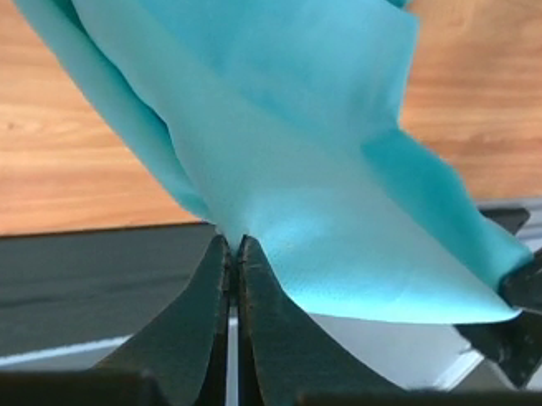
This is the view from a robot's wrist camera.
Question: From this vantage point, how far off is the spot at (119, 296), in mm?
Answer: Its depth is about 452 millimeters.

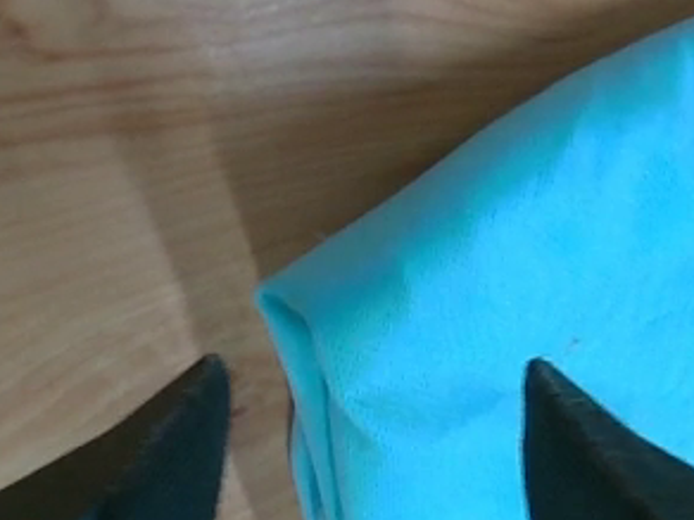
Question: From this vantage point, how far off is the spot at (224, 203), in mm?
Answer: Its depth is about 194 millimeters.

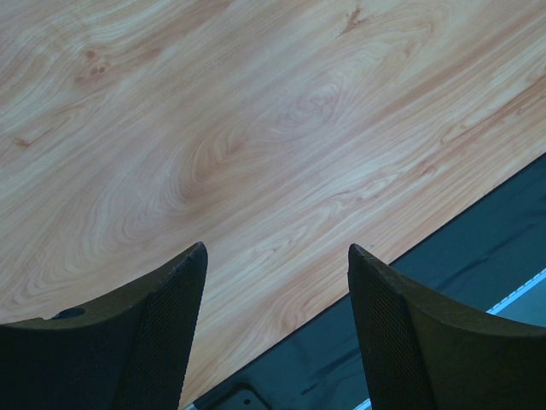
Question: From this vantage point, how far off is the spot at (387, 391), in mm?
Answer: Its depth is about 94 millimeters.

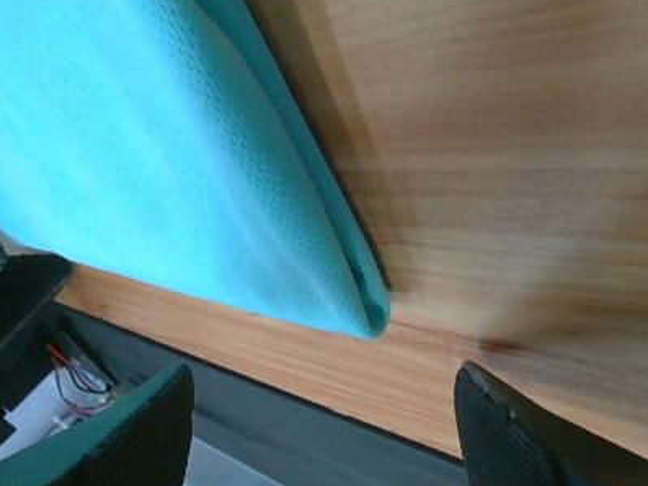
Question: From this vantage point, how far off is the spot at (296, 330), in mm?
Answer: Its depth is about 205 millimeters.

